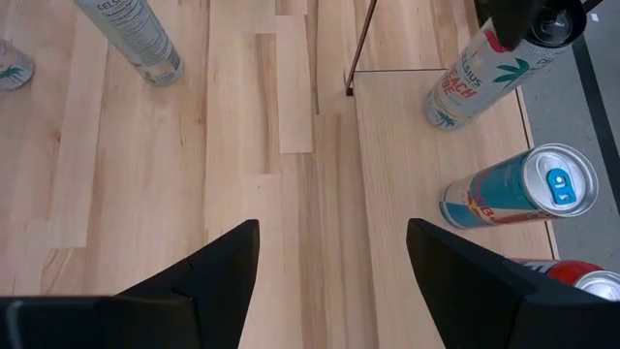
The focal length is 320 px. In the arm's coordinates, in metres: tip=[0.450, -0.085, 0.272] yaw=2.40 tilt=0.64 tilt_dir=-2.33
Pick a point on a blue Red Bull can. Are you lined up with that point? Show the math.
Blue Red Bull can: at (539, 187)
Going straight down, the gripper lands at: (312, 256)
Error right in the picture ≈ 0.150 m
Error up in the picture ≈ 0.040 m
Picture right, in the arm's axes = (cos(yaw), sin(yaw)) = (cos(2.40), sin(2.40)) = (-0.737, 0.675)
Picture up, in the arm's axes = (-sin(yaw), cos(yaw)) = (-0.675, -0.737)
Move = error right * picture right + error up * picture up = 0.150 * (-0.737, 0.675) + 0.040 * (-0.675, -0.737) = (-0.138, 0.072) m
Goal = tip + move = (0.450, -0.085) + (-0.138, 0.072) = (0.312, -0.013) m
Distance to move = sqrt((-0.138)^2 + 0.072^2) = 0.156 m
Lined up (within 0.02 m)? 0.156 >= 0.02, so no
